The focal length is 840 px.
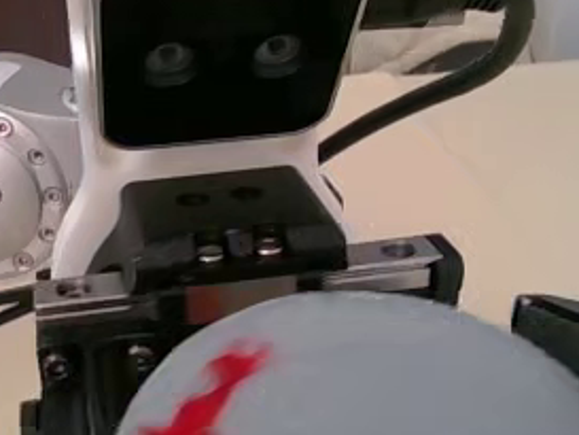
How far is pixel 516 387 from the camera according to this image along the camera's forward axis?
8.4 cm

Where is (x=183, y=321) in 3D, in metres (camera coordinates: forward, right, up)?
(0.132, -0.017, -0.016)

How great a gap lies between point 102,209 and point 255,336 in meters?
0.078

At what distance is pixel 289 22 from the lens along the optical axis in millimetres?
130

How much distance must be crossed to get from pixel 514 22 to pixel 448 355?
100 mm

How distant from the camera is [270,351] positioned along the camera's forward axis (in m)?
0.083

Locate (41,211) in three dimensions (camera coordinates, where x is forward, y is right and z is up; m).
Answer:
(0.216, -0.065, 0.002)

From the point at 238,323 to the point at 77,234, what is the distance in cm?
7.9

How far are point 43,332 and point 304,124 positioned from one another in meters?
0.058

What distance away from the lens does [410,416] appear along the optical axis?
7.9cm

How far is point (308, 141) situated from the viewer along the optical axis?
0.155m

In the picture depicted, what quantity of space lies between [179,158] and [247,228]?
0.022 m

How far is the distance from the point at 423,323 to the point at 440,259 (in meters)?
0.062

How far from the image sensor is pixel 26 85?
0.217m

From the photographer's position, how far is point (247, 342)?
84mm

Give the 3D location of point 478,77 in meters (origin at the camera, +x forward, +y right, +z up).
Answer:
(0.181, 0.037, 0.028)

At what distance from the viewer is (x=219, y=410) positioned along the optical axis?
77mm

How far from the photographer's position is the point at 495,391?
0.272 feet
